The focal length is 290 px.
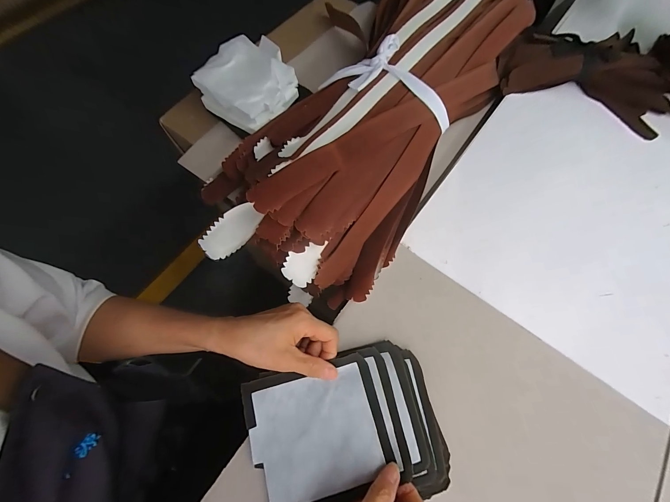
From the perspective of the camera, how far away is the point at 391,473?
10.75 inches

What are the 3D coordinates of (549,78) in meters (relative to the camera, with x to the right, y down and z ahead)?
(0.354, -0.284, 0.480)

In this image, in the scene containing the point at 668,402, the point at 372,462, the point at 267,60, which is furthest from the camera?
the point at 267,60

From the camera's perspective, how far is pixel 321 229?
0.316 metres

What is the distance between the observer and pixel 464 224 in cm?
40.4

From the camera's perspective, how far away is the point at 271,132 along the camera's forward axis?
414mm

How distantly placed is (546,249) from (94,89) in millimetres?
2161

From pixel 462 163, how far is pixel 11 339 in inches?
20.02

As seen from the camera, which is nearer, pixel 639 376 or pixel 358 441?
pixel 358 441

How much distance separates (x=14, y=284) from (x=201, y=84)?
33.8cm

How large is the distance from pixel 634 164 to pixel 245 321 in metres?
0.602

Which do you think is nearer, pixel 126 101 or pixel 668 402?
pixel 668 402

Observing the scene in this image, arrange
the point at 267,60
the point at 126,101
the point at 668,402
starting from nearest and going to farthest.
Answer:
the point at 668,402 < the point at 267,60 < the point at 126,101

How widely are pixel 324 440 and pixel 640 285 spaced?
0.446 meters

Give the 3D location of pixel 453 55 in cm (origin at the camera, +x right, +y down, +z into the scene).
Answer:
(17.4, -28.9, 42.9)

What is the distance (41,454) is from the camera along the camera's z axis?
0.204m

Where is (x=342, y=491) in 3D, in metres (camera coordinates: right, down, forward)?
(0.007, 0.229, 0.278)

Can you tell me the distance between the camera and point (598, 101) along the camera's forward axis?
1.594 feet

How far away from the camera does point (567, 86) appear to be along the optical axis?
48.3 centimetres

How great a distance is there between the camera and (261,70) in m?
0.440

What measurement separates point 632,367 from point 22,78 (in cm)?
247.2

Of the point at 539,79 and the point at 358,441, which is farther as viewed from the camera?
the point at 539,79

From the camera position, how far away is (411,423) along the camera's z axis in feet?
1.009
